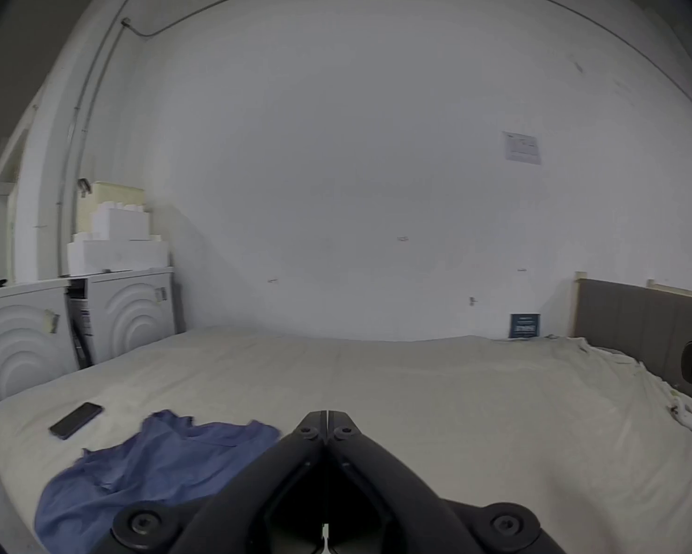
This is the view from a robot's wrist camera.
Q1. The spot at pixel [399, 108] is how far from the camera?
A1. About 3.8 ft

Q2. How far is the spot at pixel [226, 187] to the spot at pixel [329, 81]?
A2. About 2.7 ft

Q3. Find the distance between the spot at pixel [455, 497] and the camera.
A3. About 1.0 ft

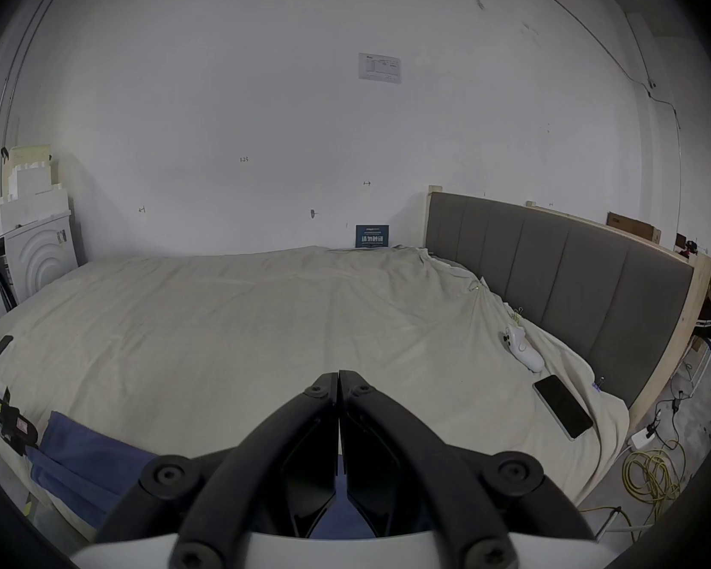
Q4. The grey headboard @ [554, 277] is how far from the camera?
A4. About 1.5 ft

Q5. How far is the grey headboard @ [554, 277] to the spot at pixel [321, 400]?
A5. About 2.0 ft

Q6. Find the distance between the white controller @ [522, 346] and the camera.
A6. About 1.5 ft

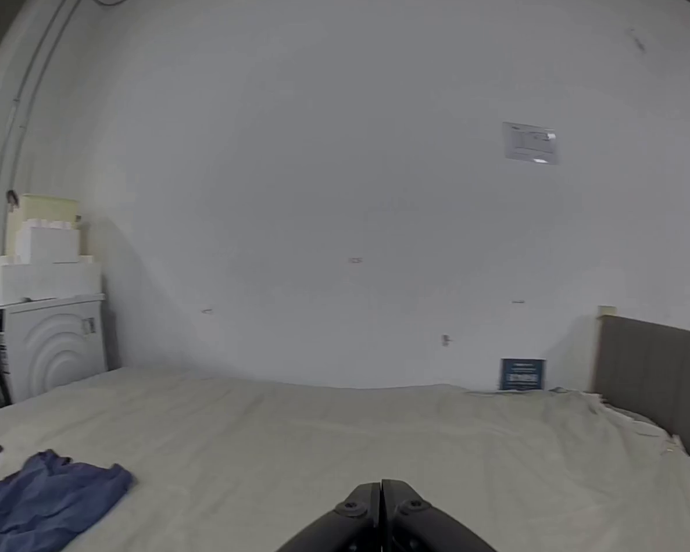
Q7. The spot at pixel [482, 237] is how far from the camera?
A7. About 3.7 ft

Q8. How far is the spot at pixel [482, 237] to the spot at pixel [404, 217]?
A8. About 1.0 ft

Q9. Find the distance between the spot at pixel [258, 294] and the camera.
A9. About 4.3 ft

